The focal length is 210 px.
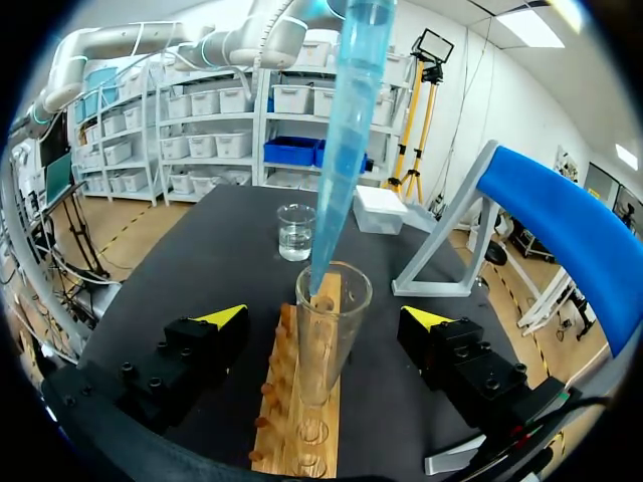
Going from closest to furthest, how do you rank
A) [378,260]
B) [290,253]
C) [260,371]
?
[260,371] → [290,253] → [378,260]

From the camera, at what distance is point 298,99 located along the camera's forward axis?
1370 millimetres

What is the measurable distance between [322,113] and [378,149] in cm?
86.6

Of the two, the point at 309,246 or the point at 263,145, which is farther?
the point at 263,145

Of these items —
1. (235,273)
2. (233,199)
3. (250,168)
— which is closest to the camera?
(235,273)

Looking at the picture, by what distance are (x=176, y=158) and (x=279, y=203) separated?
187.1 cm

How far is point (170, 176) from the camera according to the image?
70.77 inches

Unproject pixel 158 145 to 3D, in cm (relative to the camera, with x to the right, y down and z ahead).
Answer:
(-172.0, -91.7, 152.2)

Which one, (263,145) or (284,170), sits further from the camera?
(284,170)

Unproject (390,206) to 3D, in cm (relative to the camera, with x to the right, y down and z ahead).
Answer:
(14.6, -6.4, 46.4)

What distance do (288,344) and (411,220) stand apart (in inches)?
15.83

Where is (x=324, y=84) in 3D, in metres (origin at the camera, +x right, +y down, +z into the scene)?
(-0.018, -1.432, 1.666)

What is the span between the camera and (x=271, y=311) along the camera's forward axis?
27.5 cm

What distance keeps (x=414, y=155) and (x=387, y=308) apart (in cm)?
219.3

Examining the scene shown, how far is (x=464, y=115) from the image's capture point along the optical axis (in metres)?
1.785

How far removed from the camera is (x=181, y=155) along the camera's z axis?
1652 millimetres

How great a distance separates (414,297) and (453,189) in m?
2.536

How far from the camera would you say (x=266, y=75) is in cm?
128.2

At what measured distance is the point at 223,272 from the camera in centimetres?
32.0

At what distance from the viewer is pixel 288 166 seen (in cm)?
165.9

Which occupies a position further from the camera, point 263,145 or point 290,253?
point 263,145

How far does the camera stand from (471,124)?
5.982 feet

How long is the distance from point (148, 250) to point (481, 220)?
2.018 meters
